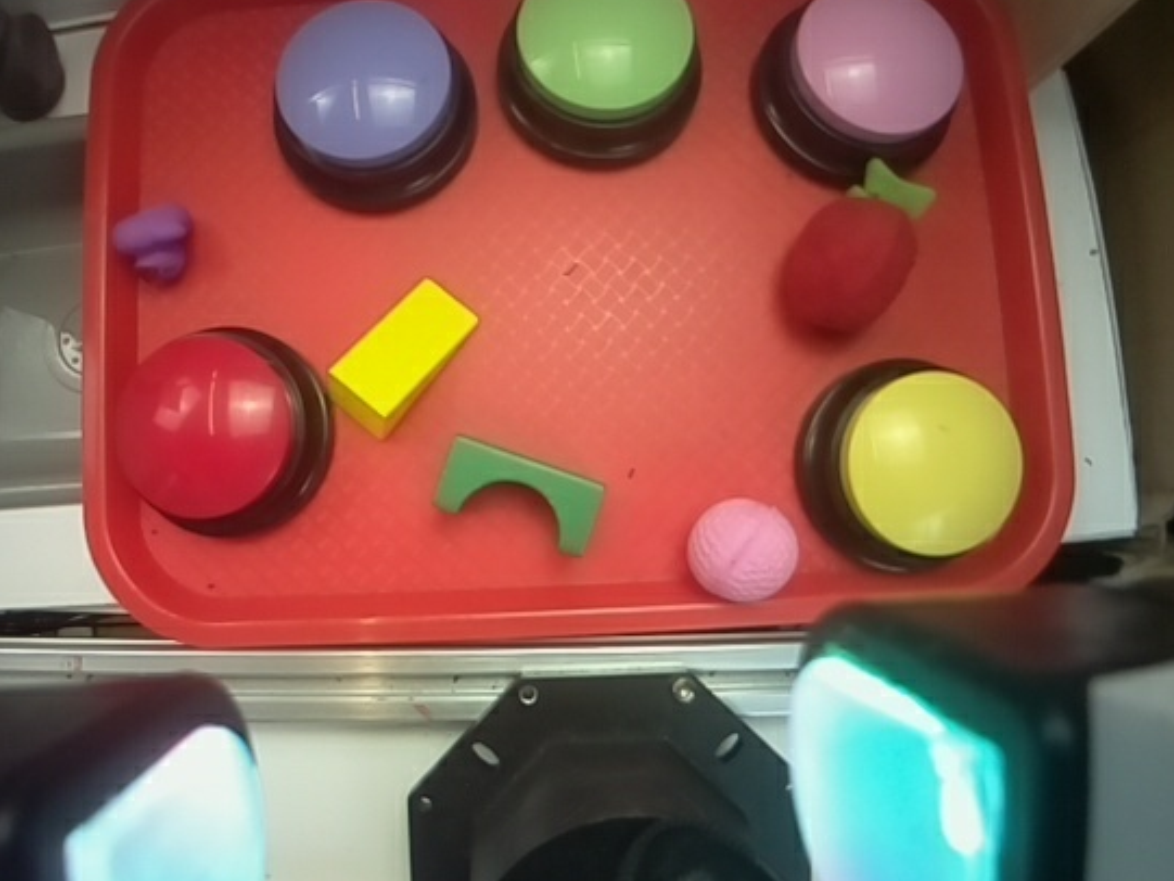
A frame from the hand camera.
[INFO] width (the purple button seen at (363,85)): 7.0 cm
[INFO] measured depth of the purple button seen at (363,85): 27.2 cm
